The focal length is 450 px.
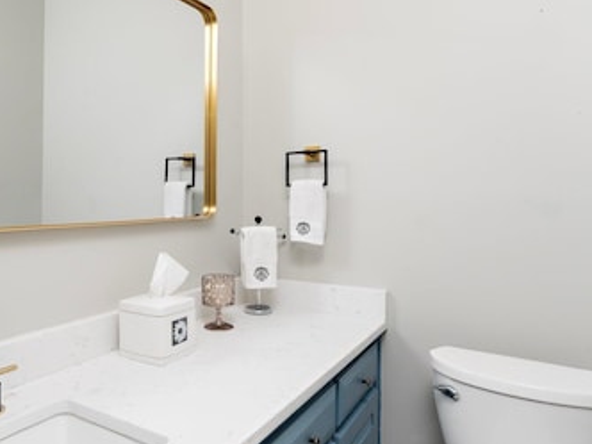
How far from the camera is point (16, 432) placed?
784 mm

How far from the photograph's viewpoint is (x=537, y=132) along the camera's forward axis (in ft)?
4.92

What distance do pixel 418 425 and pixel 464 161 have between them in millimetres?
901

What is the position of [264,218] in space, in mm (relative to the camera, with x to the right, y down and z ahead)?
(-147, -15, 1828)

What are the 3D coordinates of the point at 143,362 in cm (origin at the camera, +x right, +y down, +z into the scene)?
(-40, 36, 109)

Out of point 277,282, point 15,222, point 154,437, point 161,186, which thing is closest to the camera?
point 154,437

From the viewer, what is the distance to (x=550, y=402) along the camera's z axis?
1.25m

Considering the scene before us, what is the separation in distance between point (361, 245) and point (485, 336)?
47 cm

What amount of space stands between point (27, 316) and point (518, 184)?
144 cm

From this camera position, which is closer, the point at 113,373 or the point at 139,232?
the point at 113,373

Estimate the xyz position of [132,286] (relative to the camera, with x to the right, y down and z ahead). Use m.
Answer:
(-0.50, 0.19, 1.28)

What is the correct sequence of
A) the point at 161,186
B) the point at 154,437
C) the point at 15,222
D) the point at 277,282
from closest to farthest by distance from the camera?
the point at 154,437 → the point at 15,222 → the point at 161,186 → the point at 277,282

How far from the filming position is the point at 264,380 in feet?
3.40

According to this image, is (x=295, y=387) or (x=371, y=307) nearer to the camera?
(x=295, y=387)

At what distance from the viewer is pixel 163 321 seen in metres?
1.09

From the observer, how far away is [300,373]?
1094 millimetres

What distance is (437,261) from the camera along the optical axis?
1613mm

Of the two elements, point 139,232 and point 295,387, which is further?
point 139,232

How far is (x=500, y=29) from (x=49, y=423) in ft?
5.44

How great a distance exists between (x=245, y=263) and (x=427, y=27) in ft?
3.31

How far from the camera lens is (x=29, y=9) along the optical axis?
3.14 ft

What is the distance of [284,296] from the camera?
5.88 ft

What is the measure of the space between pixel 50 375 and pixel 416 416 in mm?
1219
